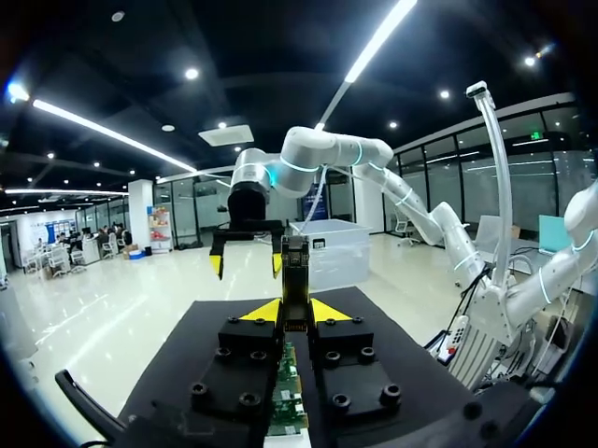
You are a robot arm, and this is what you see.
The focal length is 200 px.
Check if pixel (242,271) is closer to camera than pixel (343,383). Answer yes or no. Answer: no
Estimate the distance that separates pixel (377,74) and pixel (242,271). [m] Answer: 3.77
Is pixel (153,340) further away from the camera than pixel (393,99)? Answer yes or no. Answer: no
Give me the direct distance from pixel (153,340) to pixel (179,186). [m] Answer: 5.07
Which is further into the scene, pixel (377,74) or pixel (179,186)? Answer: pixel (179,186)
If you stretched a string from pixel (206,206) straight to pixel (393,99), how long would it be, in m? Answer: 5.39
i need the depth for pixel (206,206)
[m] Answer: 5.34
